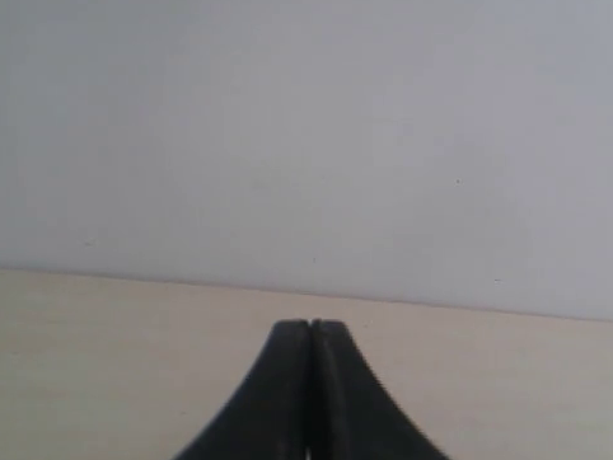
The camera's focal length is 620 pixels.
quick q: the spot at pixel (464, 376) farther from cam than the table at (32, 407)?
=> yes
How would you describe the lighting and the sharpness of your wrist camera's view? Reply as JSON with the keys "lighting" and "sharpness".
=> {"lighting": "dim", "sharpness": "soft"}
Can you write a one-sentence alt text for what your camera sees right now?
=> A dark gripper points towards a bare, pale tan surface with a plain grey-white wall behind it.
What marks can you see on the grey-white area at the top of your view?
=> A few tiny dark specks
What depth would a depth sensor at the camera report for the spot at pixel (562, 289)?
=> approximately 32.5 inches
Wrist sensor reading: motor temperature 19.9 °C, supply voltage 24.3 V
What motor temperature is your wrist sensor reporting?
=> My wrist sensor is reporting a motor temperature of 19.9 °C.
